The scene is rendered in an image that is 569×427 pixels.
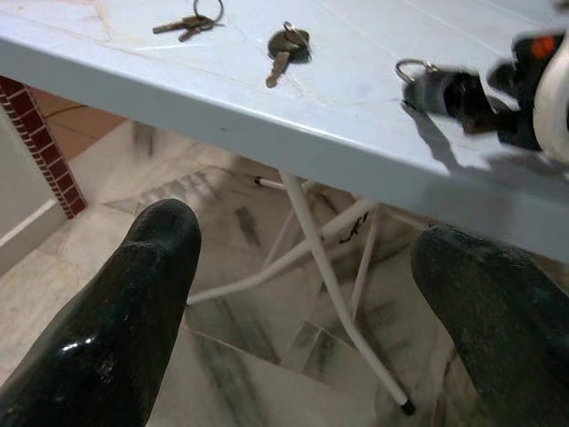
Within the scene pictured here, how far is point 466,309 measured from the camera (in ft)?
0.258

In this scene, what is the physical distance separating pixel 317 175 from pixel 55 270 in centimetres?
96.5

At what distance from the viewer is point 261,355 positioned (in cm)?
87.4

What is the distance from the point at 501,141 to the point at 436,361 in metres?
0.825

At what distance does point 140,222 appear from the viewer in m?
0.088

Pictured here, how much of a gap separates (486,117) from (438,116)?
4.1cm

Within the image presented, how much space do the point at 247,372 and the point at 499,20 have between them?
814 millimetres

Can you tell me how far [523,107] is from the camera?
190 millimetres

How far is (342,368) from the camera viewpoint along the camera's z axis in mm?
868

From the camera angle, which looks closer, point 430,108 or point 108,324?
point 108,324

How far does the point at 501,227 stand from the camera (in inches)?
9.14

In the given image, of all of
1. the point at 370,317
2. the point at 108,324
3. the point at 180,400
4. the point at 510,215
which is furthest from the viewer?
the point at 370,317

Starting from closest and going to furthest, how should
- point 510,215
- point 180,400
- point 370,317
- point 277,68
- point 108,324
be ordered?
1. point 108,324
2. point 510,215
3. point 277,68
4. point 180,400
5. point 370,317

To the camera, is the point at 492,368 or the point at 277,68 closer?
the point at 492,368

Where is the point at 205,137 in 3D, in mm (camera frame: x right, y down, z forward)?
(-63, -57, 276)

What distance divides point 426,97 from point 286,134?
3.69 inches

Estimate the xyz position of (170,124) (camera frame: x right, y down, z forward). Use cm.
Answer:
(-9.2, -6.7, 28.1)

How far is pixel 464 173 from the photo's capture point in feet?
0.734

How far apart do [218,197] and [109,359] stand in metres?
1.131

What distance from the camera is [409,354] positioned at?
894 millimetres

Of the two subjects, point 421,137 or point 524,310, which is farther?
point 421,137

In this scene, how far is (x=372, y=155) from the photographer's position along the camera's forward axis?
0.233 meters

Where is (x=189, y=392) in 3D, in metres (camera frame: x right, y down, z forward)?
(-0.224, 0.410, 0.818)
